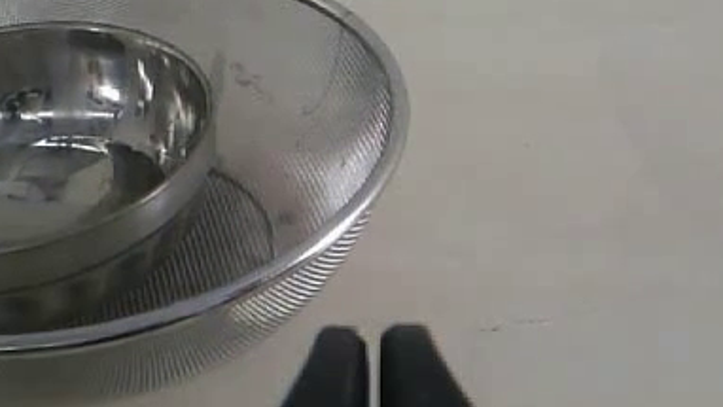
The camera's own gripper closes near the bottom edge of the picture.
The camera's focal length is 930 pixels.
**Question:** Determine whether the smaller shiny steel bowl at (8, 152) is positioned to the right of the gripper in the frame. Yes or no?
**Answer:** no

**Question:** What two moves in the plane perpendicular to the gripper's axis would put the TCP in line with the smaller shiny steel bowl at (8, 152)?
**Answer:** 13.0 cm left / 4.6 cm down

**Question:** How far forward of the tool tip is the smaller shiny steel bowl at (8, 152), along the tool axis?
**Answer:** 20.8 cm

